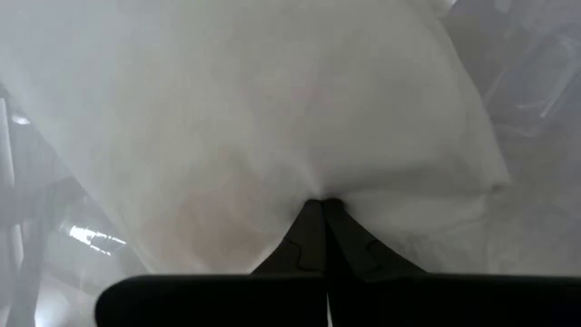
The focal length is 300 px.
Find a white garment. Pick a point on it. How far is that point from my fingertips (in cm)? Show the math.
Where the fingertips would meet: at (319, 214), depth ≈ 10.9 cm
White garment: at (221, 109), depth ≈ 10.6 cm
Forward = object depth - fingertip depth = 10.6 - 10.9 = -0.3 cm
Right of the fingertips ≈ -3.6 cm
Down from the fingertips ≈ -3.8 cm
Straight-line distance = sqrt(forward^2 + right^2 + down^2) = sqrt((-0.3)^2 + (-3.6)^2 + (-3.8)^2) = 5.2 cm
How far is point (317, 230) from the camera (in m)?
0.079
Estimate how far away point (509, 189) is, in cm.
9.7
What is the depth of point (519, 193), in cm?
9.6
